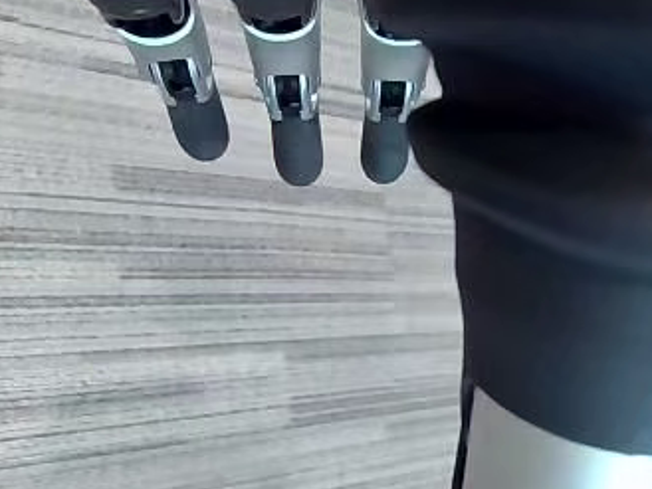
Q1. From the camera, how far is point (86, 238) in cm?
A1. 60.6 cm.

Q2. closer one? point (179, 218) / point (575, 381)
A2. Point (575, 381).

Q3. Relative to the camera, is point (272, 230) nearer than point (213, 135)? Answer yes or no.
A3. No.

Q4. Say the depth of point (106, 452). Give it in cm.
A4. 57.9 cm.

